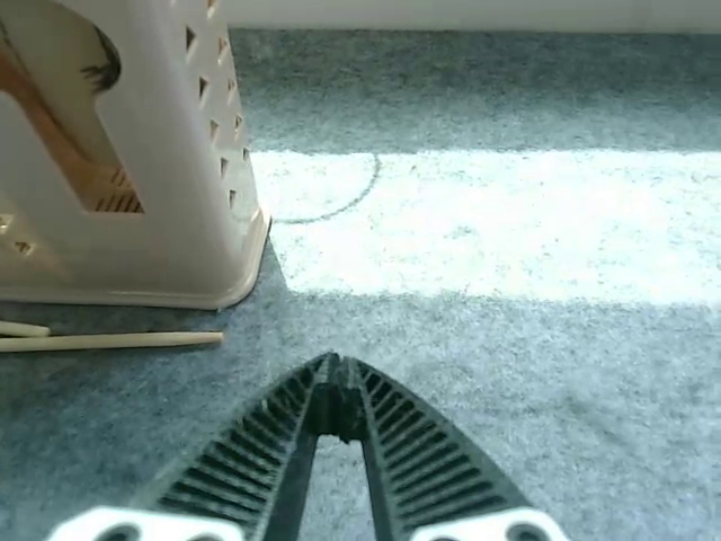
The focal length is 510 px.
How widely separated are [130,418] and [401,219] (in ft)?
0.499

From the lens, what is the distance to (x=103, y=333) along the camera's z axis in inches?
8.48

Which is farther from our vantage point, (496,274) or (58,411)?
(496,274)

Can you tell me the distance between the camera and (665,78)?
35.7cm

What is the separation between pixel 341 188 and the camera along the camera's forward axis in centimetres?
27.7

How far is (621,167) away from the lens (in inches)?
11.56

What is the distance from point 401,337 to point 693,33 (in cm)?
37.3

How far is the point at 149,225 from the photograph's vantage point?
0.187 m

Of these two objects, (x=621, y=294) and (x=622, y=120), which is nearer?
(x=621, y=294)

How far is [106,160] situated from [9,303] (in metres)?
0.101

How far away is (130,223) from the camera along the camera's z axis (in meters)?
0.187

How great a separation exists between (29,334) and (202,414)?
0.084 metres

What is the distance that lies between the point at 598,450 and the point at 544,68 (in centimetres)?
27.5

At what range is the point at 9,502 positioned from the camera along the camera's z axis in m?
0.172

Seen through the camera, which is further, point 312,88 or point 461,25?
point 461,25

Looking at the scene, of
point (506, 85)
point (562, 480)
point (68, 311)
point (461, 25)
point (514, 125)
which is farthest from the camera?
point (461, 25)

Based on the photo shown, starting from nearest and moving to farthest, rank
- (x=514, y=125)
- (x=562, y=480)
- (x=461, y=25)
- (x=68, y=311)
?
(x=562, y=480) < (x=68, y=311) < (x=514, y=125) < (x=461, y=25)

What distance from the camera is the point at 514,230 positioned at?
25.9 centimetres

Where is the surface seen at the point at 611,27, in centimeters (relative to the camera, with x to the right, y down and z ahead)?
(18.6, -19.0, 39.7)

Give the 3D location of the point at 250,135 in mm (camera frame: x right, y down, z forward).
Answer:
(-73, -81, 304)

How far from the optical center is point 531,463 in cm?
18.5

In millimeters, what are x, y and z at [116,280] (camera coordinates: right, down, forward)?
(-108, 4, 214)

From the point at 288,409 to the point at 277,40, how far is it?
1.134 ft
